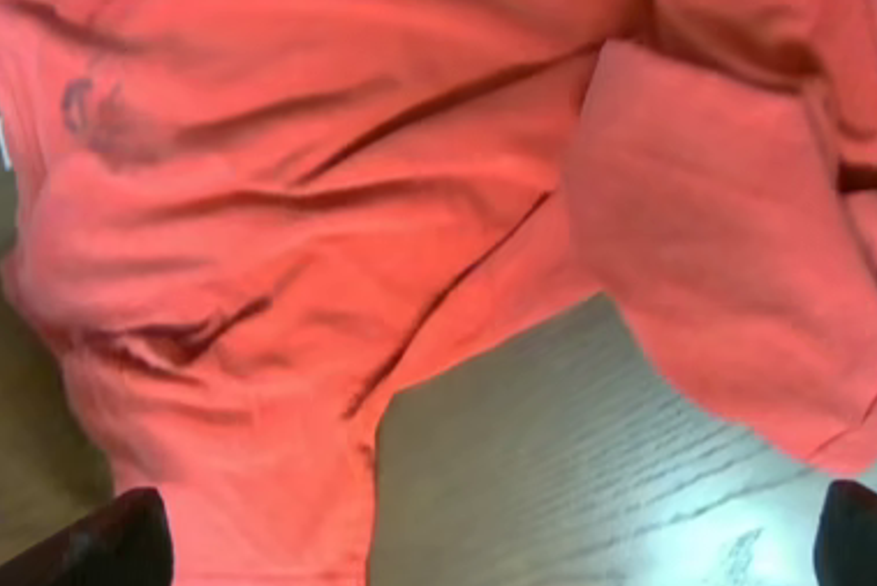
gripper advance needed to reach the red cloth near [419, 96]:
296 millimetres.
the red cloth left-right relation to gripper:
Left.
